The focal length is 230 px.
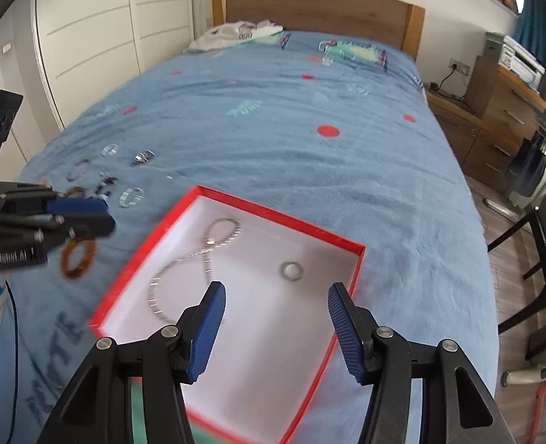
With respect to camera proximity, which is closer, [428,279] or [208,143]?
[428,279]

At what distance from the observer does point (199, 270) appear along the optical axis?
23.7 centimetres

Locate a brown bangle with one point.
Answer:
(80, 259)

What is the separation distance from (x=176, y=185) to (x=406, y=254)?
12.48 inches

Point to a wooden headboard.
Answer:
(321, 8)

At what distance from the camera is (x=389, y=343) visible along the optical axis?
0.206ft

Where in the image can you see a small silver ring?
(291,271)

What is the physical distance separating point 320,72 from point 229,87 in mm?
361

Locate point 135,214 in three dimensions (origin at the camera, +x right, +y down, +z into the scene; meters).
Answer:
(-0.190, -0.011, 0.280)

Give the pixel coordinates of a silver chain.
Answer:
(211, 245)

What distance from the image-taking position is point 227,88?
22.60 inches

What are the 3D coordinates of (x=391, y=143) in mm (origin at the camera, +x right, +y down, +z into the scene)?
(237, -160, 405)

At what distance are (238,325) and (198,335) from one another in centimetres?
14.6

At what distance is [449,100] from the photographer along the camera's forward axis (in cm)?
100.0

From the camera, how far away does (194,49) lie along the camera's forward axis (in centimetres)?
109.0

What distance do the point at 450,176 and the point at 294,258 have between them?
37.6cm

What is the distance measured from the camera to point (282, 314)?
0.678 feet

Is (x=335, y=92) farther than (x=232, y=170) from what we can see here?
Yes

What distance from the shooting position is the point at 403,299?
202 millimetres

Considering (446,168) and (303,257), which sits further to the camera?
(446,168)

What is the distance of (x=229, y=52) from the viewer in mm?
970

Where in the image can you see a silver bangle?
(131,196)
